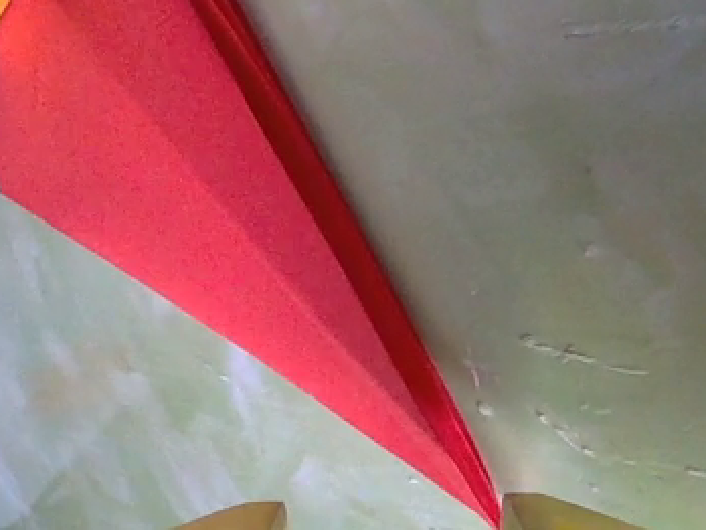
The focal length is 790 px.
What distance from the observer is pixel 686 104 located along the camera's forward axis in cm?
7.3

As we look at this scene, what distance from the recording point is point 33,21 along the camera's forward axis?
5.90 inches

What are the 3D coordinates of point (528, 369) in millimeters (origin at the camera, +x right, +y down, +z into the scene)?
(22, 13, 98)

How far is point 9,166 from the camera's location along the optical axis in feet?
0.607

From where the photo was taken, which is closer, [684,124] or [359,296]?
[684,124]

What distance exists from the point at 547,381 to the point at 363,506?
5.1 centimetres

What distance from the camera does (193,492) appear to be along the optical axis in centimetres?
17.9

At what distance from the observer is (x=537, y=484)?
0.105 m

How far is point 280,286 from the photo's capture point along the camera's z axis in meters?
0.126

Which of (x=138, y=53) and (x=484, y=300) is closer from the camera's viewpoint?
(x=484, y=300)

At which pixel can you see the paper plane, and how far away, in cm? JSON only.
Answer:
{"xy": [193, 207], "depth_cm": 13.5}

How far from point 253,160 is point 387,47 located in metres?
0.032

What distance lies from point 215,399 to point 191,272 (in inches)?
1.11

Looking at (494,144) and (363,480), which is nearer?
(494,144)

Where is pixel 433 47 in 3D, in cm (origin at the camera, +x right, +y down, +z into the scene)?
(1.0, -2.6, 9.1)

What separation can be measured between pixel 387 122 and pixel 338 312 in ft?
0.102

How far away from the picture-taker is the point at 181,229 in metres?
0.141

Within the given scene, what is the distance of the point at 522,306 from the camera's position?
9.6cm
